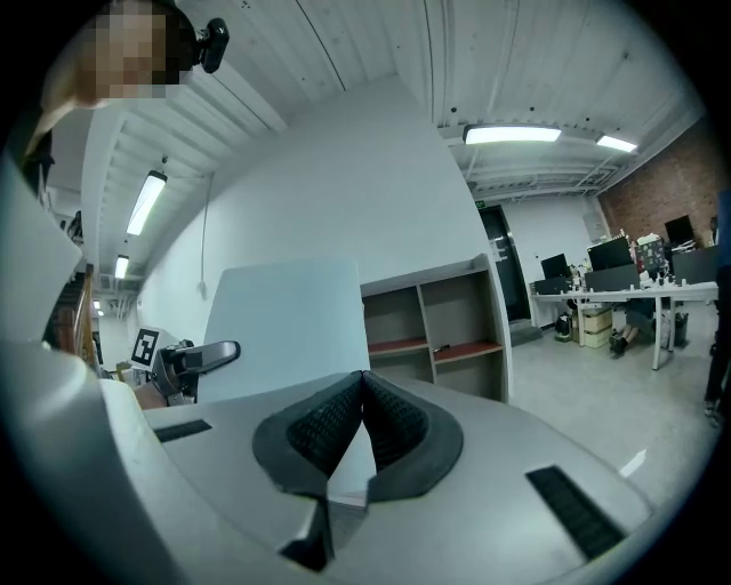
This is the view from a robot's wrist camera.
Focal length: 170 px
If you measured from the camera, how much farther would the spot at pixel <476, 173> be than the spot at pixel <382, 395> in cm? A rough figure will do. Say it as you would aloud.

One hundred eighty-nine centimetres.

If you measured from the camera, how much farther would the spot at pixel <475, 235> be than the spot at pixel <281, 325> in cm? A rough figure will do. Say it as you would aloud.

Forty-four centimetres.

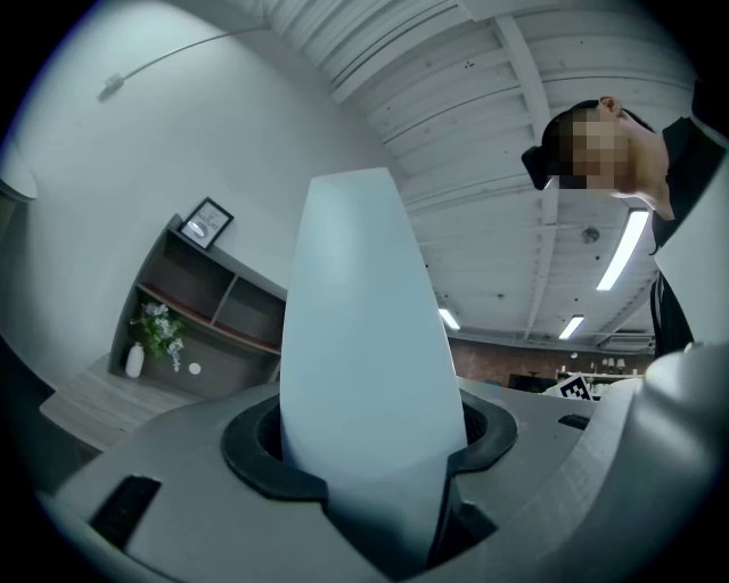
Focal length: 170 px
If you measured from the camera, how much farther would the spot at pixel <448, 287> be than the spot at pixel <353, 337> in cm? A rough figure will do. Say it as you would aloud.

Three hundred nineteen centimetres.

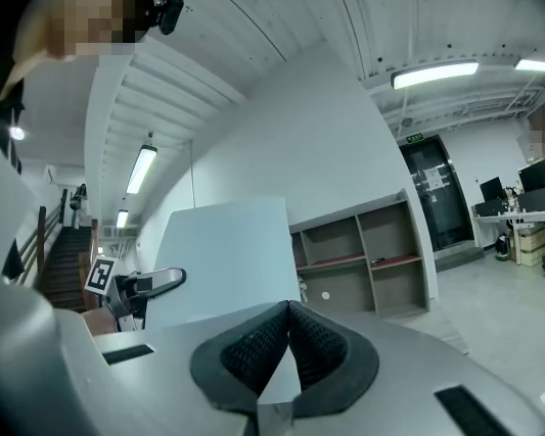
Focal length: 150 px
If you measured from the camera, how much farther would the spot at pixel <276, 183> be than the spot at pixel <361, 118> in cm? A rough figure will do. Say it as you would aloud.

Thirty-four centimetres.

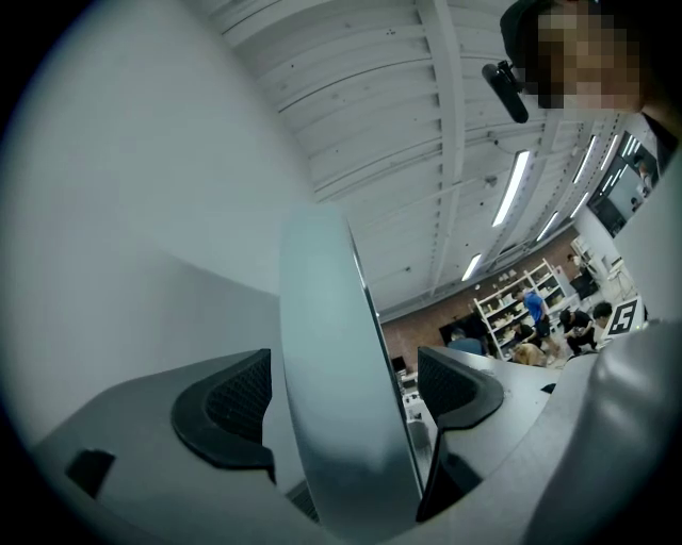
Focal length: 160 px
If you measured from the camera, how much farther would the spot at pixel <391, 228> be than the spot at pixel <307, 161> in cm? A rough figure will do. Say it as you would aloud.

One hundred seven centimetres.

